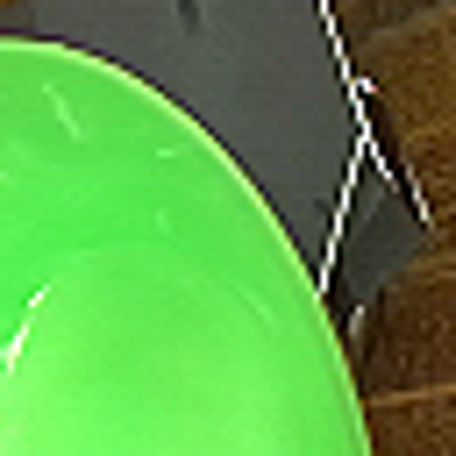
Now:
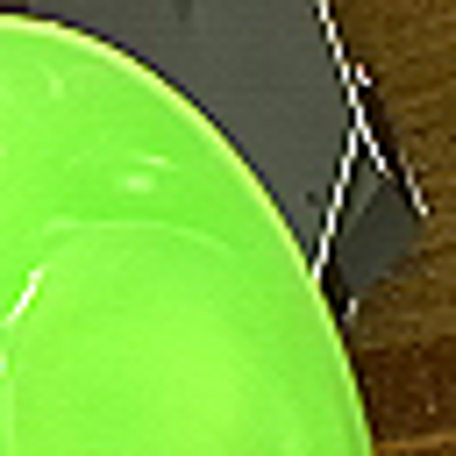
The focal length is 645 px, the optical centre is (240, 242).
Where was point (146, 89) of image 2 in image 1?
moved
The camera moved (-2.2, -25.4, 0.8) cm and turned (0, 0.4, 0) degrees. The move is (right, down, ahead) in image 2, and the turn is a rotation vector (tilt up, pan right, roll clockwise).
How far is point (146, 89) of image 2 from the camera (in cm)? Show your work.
Same point in image 1: it moved, so can't triangulate
Estimated depth ≈ 13.8 cm
